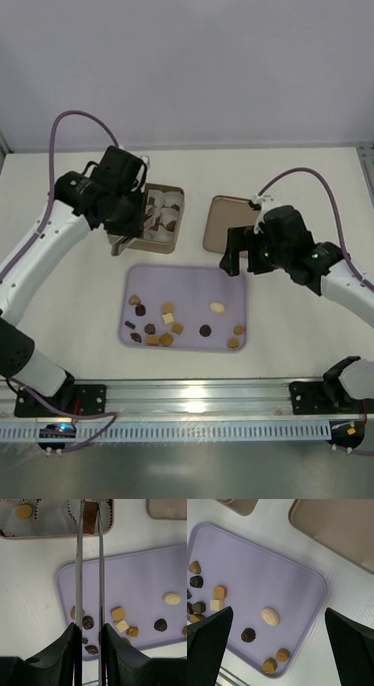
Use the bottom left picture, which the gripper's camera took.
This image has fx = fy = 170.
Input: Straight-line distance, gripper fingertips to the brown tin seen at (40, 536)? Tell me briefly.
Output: I'd put it at 18.6 cm.
